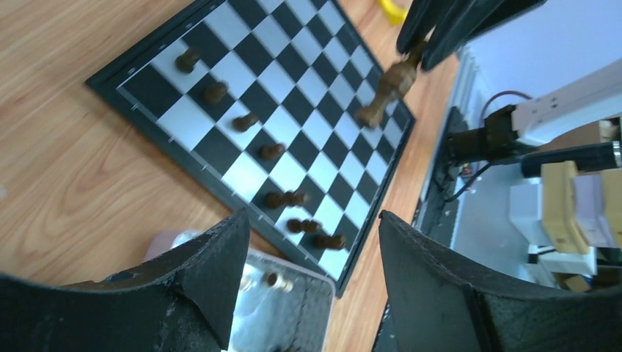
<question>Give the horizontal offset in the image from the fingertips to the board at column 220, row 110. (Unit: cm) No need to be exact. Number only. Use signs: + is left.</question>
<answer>9</answer>
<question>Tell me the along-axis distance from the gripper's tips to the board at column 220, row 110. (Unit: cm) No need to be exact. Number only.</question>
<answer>15</answer>
